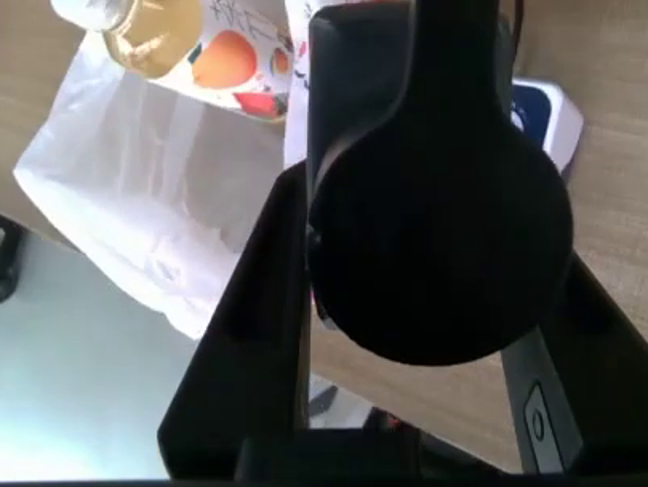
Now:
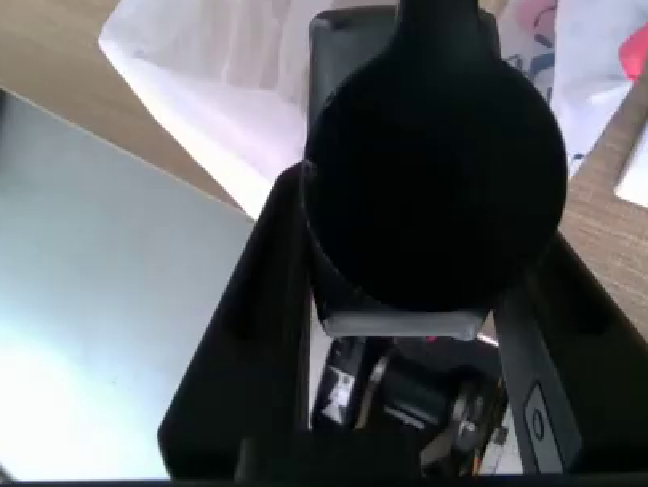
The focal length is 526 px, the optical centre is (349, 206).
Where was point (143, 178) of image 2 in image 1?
hidden
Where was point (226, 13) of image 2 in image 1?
[118, 141]
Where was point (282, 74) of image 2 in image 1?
[164, 183]
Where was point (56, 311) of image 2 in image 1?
[75, 408]
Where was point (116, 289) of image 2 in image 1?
[128, 381]
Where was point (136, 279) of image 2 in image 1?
[147, 370]
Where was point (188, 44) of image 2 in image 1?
[87, 166]
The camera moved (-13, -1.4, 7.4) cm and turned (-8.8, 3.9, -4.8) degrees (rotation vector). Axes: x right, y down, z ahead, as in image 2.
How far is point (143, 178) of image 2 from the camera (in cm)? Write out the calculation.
Same point in image 1: hidden, so can't triangulate
Depth ≈ 143.4 cm
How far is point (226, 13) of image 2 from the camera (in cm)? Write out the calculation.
Same point in image 1: (118, 141)
Lens distortion: small
Corrected for the turn = (118, 141) rotated by (8.8, -3.9, 4.8) degrees = (75, 31)
Disparity in x = 75 − 226 = -151 px
Pixels from centre = 75 − 349 = -274 px
Depth = (focal length × move right − pixels from centre × move ahead) / disparity = (526 × (-13) − (-274) × 7.4) / (-151) = (-6838 − (-2027.6)) / (-151) = -4810.4 / (-151) = 31.9 cm
